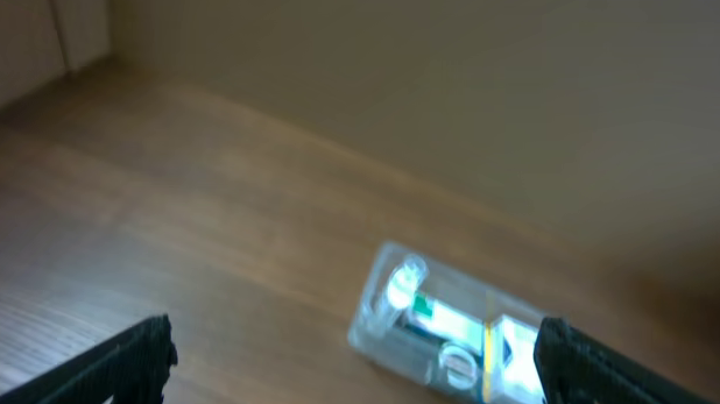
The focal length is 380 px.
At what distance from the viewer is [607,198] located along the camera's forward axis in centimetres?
75.7

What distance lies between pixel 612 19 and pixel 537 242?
1.438ft

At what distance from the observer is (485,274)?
690mm

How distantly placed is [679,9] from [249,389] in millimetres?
754

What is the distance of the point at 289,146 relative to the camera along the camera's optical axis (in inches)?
29.59

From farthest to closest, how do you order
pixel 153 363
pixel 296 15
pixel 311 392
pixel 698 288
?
pixel 698 288
pixel 296 15
pixel 311 392
pixel 153 363

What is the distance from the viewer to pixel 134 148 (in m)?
0.62

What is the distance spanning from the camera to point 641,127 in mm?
648

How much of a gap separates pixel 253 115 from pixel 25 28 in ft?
1.22

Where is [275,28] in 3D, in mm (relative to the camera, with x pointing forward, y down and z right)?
(664, -307, -149)

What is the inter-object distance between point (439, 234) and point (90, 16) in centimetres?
76.4

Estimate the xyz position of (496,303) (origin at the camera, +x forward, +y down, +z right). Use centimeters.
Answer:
(53.5, 14.3, 19.4)

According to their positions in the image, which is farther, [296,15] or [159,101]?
[159,101]

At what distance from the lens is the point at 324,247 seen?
60.7 centimetres

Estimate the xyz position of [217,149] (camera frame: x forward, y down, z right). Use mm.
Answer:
(679, -95, -258)

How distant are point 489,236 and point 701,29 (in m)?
0.45

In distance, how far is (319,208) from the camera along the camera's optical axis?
663 millimetres

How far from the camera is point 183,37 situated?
2.332 ft

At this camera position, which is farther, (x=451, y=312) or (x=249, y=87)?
(x=249, y=87)

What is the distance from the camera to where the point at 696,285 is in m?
0.86

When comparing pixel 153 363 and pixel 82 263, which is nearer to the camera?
pixel 153 363

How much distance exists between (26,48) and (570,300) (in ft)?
3.39

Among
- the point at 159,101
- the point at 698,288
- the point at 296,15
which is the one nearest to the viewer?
the point at 296,15
